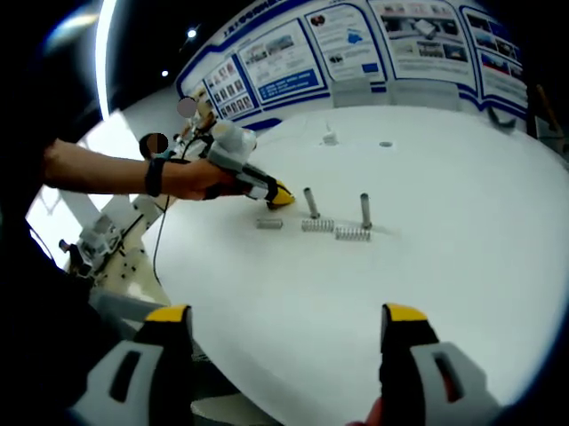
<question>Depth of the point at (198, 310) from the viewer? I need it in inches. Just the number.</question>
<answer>9.7</answer>
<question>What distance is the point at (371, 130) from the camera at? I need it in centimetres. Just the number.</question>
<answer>53.5</answer>
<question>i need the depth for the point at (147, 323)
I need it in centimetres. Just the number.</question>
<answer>6.7</answer>
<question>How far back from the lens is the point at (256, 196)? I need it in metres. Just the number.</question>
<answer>0.320</answer>
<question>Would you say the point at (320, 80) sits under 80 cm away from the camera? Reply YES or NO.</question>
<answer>NO.</answer>
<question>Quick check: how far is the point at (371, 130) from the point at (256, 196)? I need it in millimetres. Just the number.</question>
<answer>479</answer>
